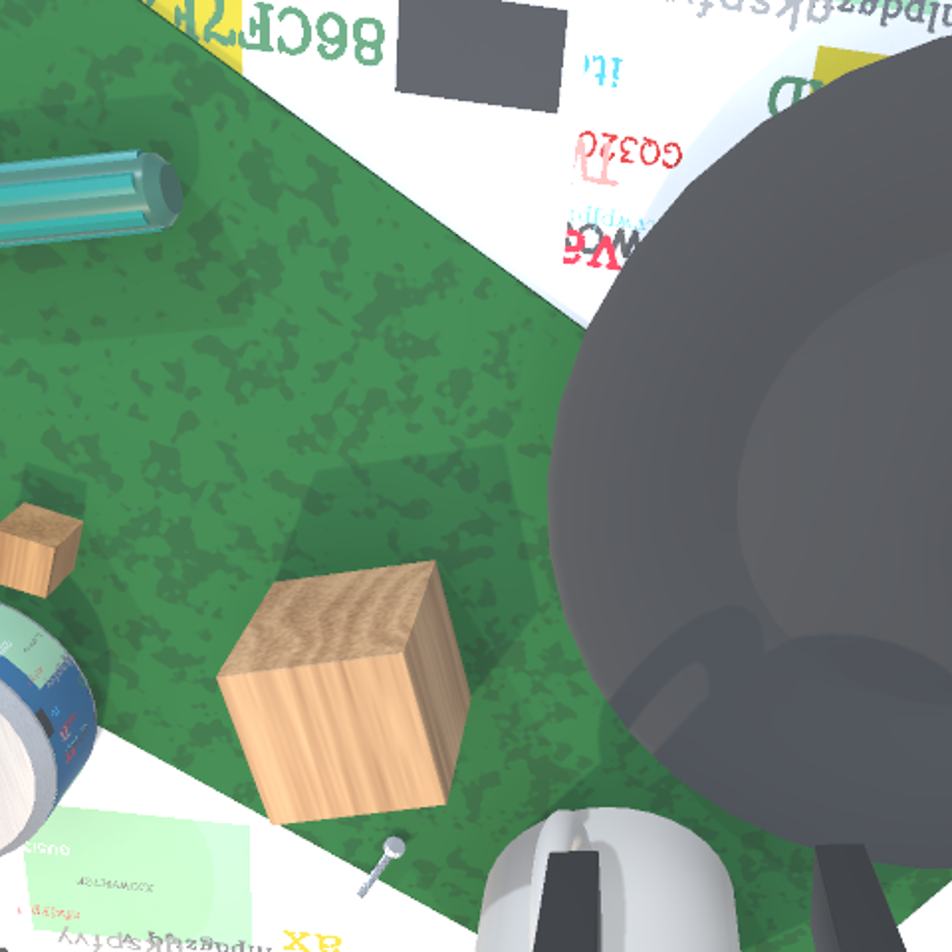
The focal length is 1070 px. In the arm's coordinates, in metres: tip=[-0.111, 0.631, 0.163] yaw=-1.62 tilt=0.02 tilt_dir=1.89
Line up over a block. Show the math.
Block: at (350, 695)
Going straight down, the gripper lands at: (668, 441)
Gap right in the image ≈ -0.086 m
Gap up in the image ≈ -0.054 m
Image right, in the arm's axes = (cos(yaw), sin(yaw)) = (cos(-1.62), sin(-1.62)) = (-0.049, -0.999)
Image up, in the arm's axes = (-sin(yaw), cos(yaw)) = (0.999, -0.049)
Move = gap right × image right + gap up × image up = -0.086 × (-0.049, -0.999) + (-0.054) × (0.999, -0.049) = (-0.050, 0.089) m
Target = tip + move = (-0.111, 0.631) + (-0.050, 0.089) = (-0.161, 0.720) m
Length of the move = √((-0.050)² + 0.089²) = 0.102 m
Lined up before moving (within 0.02 m)? 0.102 ≥ 0.02, so no
